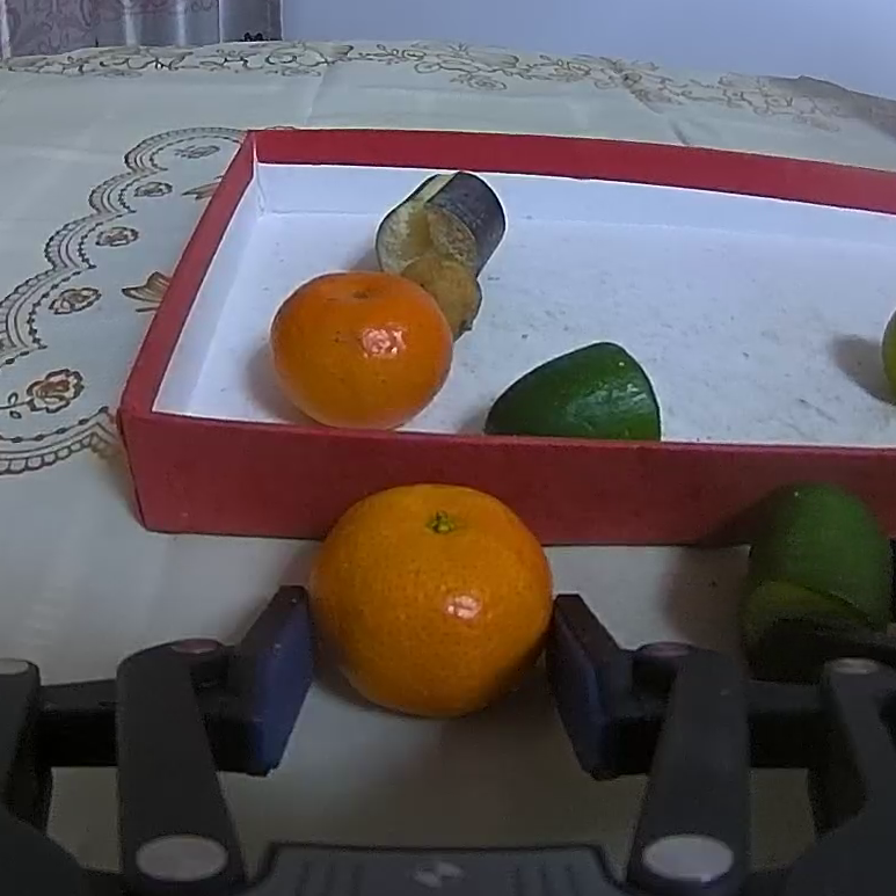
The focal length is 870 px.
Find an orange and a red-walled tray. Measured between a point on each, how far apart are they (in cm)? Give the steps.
Orange: pixel (431, 584), depth ≈ 13.1 cm
Red-walled tray: pixel (656, 249), depth ≈ 32.0 cm
Difference across the image ≈ 12.0 cm
Depth difference = 32.0 - 13.1 = 18.9 cm
Distance = √(difference across the image² + depth difference²) = √(12.0² + 18.9²) = 22.4 cm
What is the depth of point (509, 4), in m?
1.118
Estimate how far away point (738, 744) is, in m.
0.076
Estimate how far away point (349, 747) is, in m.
0.145
